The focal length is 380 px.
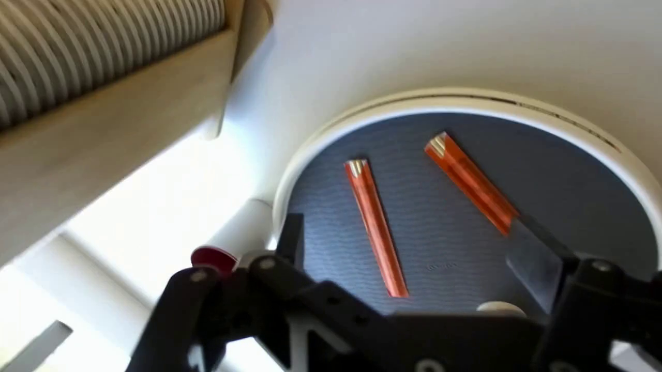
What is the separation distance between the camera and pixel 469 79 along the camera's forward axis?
336 millimetres

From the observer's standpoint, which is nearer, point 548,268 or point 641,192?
point 548,268

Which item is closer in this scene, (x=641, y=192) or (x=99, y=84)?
(x=99, y=84)

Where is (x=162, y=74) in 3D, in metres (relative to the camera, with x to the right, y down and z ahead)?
(-0.124, -0.082, 0.276)

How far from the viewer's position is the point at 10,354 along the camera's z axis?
3.491 ft

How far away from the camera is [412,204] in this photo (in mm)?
430

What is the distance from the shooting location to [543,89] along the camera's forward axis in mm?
319

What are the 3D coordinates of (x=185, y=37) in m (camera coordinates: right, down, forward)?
(-0.116, -0.117, 0.297)

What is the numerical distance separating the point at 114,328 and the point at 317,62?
79.1 centimetres

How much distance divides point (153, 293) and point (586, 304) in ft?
2.97

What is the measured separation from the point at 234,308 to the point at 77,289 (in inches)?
35.60

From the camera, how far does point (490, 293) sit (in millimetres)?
467

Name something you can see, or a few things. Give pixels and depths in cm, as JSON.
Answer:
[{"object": "slanted straw", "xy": [468, 177], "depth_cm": 38.0}, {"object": "tray", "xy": [574, 175], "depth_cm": 34.7}, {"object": "steeper straw", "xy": [376, 228], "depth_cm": 47.0}]

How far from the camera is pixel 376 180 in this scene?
0.43 metres

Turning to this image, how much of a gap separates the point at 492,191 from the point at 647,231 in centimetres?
14.1

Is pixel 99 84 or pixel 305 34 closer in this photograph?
pixel 99 84

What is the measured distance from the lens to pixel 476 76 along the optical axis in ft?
1.09

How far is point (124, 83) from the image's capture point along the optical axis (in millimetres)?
244
